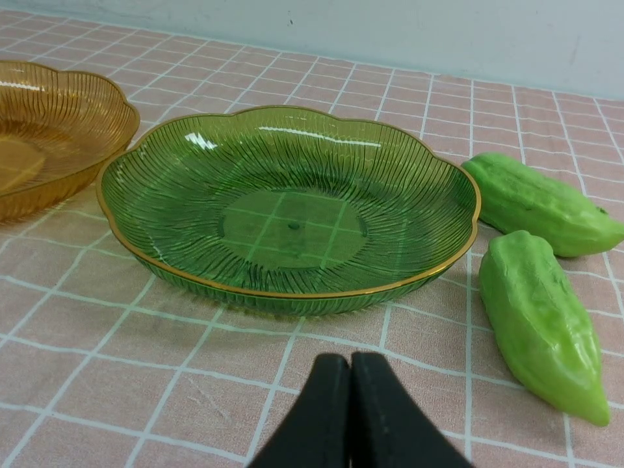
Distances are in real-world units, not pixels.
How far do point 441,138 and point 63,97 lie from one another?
1.139ft

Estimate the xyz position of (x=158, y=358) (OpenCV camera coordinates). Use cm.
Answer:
(-8.1, 6.6, 31.3)

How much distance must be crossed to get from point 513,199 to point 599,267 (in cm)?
7.6

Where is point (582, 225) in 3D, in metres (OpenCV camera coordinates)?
(0.177, -0.006, 0.383)

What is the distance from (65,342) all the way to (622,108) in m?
0.640

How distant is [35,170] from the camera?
1.530 feet

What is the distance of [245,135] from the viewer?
0.479 metres

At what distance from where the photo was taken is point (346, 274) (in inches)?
15.19

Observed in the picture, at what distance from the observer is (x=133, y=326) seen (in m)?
0.332

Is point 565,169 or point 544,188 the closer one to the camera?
point 544,188

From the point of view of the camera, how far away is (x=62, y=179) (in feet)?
1.319

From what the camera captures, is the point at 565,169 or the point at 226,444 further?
the point at 565,169

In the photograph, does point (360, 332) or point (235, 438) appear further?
point (360, 332)

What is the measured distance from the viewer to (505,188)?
0.422 m

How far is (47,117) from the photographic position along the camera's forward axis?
0.518m

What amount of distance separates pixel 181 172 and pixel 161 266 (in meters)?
0.139

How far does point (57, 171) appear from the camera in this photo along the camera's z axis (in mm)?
466

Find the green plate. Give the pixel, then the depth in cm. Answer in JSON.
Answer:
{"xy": [318, 296], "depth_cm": 31.0}
